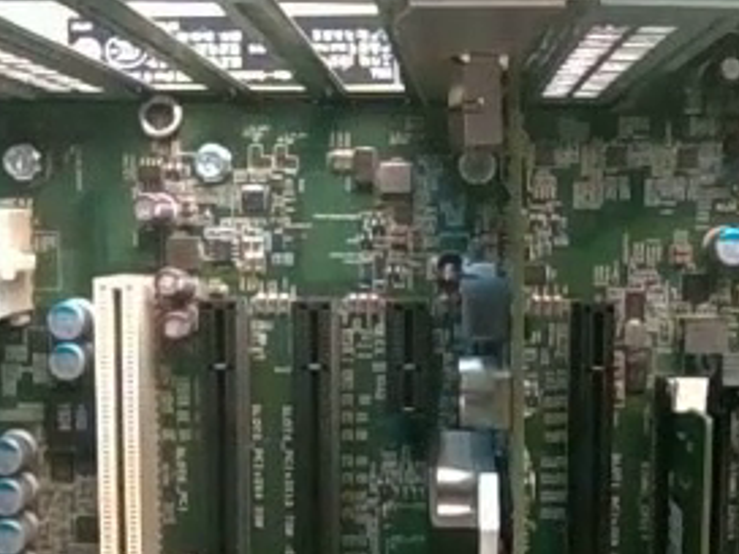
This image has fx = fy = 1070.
[request] Give me the depth of the point at (484, 427). Report lengths in millimeters.
[reply] In camera coordinates, the point at (484, 427) has a depth of 180mm.
[request] Give me the depth of the point at (446, 167). Report lengths in millimeters.
[reply] In camera coordinates, the point at (446, 167) has a depth of 239mm.
[request] Give me the depth of the point at (311, 498). Report lengths in millimeters.
[reply] In camera coordinates, the point at (311, 498) has a depth of 241mm.
[request] Give me the depth of the point at (118, 55). Report lengths in millimeters.
[reply] In camera coordinates, the point at (118, 55) has a depth of 206mm.
[request] Give me the depth of the point at (9, 340). Report lengths in millimeters.
[reply] In camera coordinates, the point at (9, 340) has a depth of 248mm.
